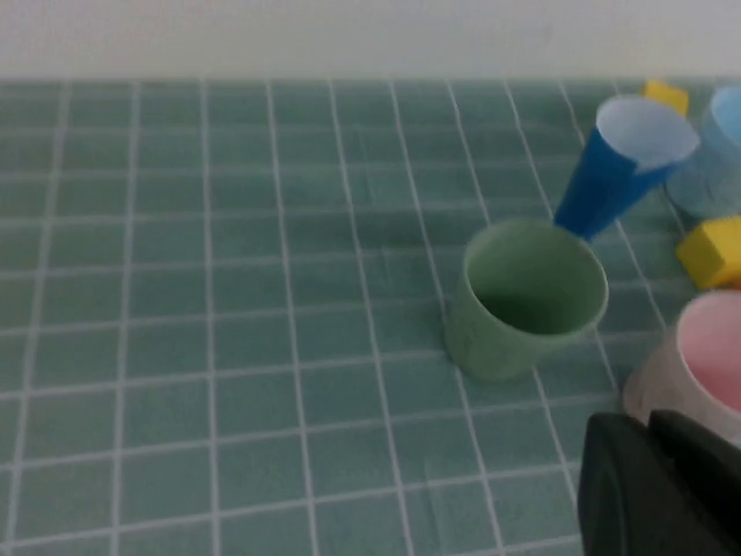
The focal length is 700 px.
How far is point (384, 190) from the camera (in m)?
0.50
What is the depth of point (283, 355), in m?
0.42
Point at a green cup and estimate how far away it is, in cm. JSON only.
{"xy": [530, 292], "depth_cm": 42.3}
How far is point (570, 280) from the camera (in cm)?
39.4
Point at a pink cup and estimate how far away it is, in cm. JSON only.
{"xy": [690, 375], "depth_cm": 34.8}
